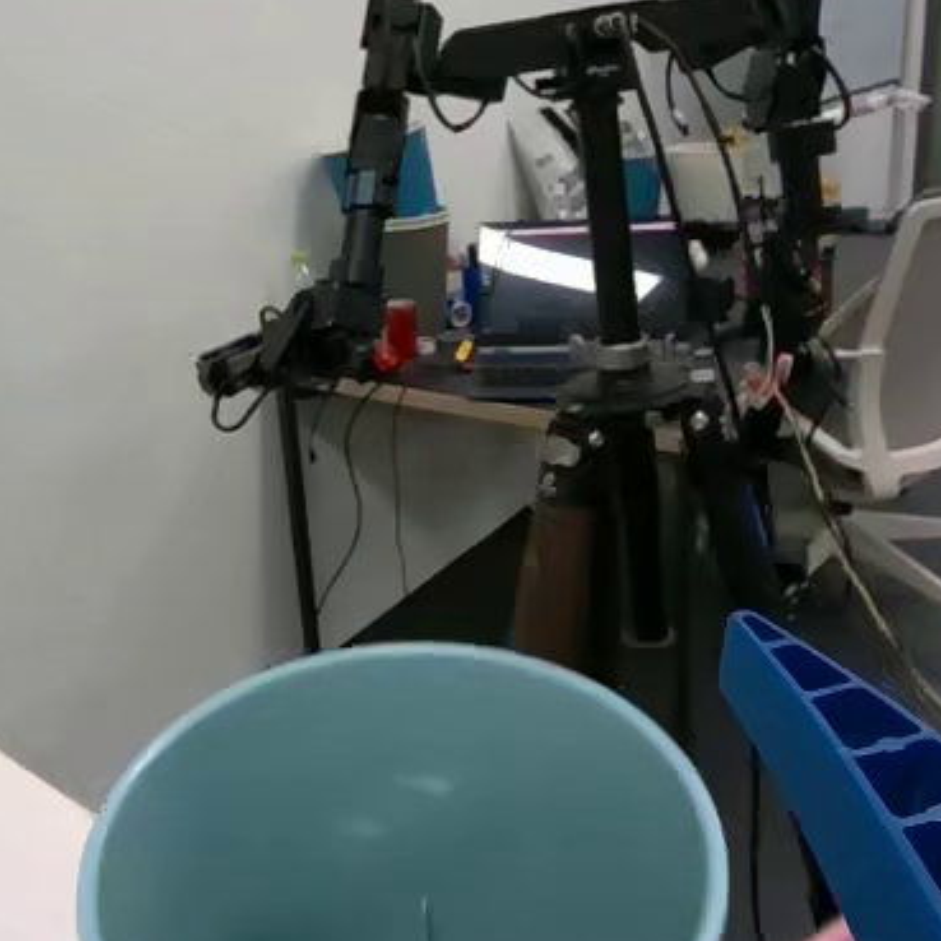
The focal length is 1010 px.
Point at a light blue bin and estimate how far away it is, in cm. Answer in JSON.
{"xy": [404, 896], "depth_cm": 34.2}
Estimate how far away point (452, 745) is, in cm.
33.2
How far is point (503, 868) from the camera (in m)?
0.329
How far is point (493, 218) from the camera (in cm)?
240.9
